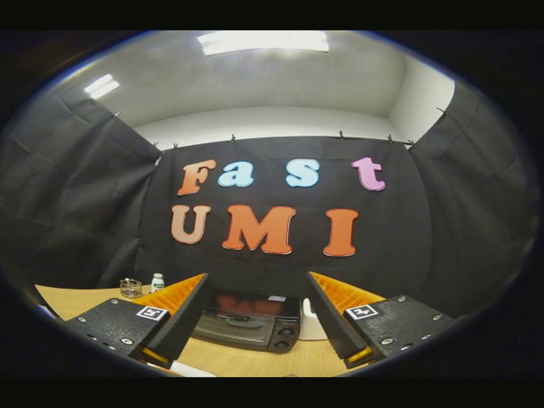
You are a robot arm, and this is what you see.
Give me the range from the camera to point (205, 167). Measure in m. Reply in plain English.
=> Relative to the camera, point (205, 167) sits at a depth of 1.047 m.
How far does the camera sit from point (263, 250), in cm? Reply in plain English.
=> Point (263, 250) is at a depth of 82.1 cm.
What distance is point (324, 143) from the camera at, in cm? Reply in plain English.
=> Point (324, 143) has a depth from the camera of 100.0 cm.
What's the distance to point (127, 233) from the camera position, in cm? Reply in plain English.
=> The camera is separated from point (127, 233) by 90.0 cm.
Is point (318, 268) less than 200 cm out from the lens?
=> Yes
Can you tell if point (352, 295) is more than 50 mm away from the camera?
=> Yes
